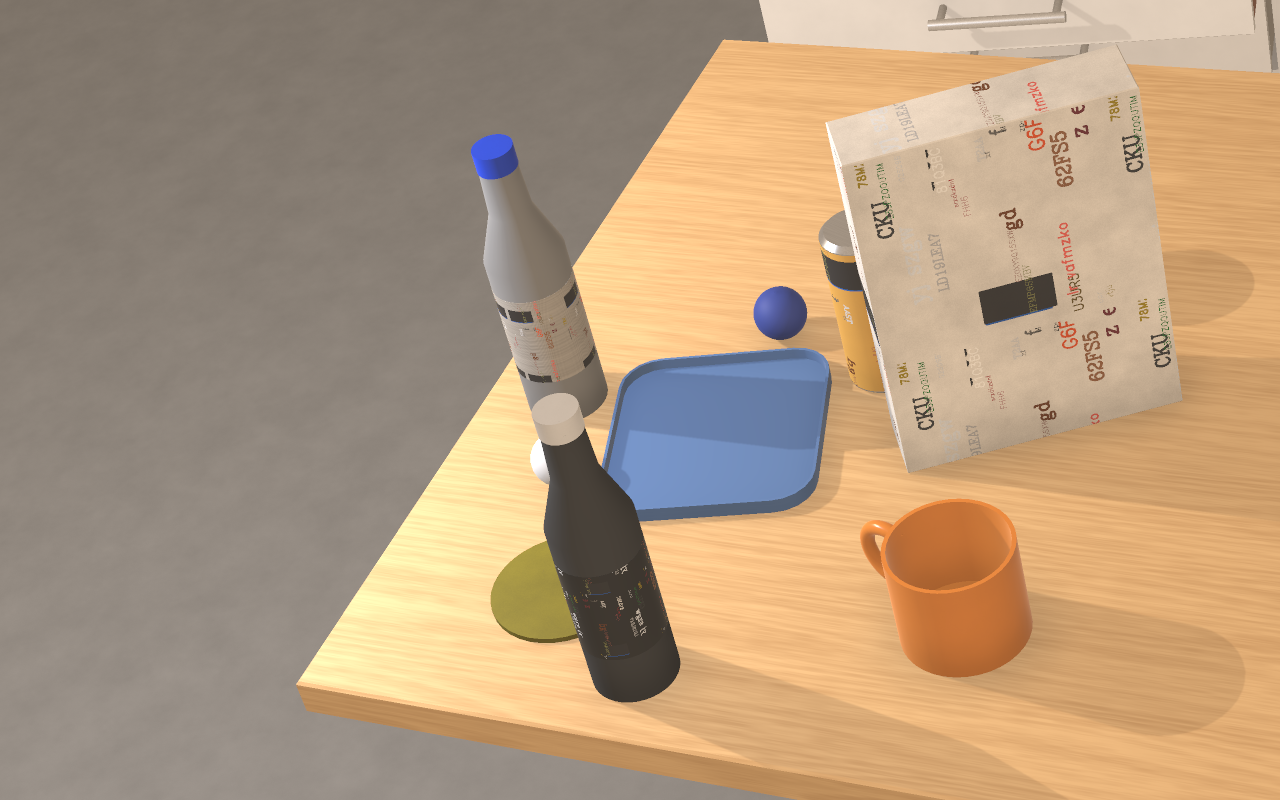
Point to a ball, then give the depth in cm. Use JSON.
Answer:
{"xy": [780, 313], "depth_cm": 220.6}

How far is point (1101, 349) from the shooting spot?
80.57 inches

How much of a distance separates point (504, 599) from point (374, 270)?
1552 mm

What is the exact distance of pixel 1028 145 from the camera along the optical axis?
1.94 meters

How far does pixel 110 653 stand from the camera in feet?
10.37

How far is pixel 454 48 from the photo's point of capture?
392.6 cm

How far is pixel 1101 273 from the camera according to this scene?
2.01m

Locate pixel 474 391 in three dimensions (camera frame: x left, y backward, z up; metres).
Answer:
(0.185, -3.364, 0.009)

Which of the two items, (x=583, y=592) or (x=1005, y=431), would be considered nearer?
(x=583, y=592)

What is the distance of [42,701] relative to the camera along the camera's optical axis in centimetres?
312.6

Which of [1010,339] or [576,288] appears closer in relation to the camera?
[1010,339]

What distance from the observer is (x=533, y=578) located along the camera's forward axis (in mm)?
2087

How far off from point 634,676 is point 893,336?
287 millimetres

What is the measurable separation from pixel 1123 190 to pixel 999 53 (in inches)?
45.57

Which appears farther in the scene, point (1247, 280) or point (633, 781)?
point (633, 781)

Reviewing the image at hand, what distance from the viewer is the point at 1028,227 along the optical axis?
197.5 cm

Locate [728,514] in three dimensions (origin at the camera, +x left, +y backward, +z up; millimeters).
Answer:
(-62, -2097, -80)

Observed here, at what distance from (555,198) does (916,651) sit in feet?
5.74
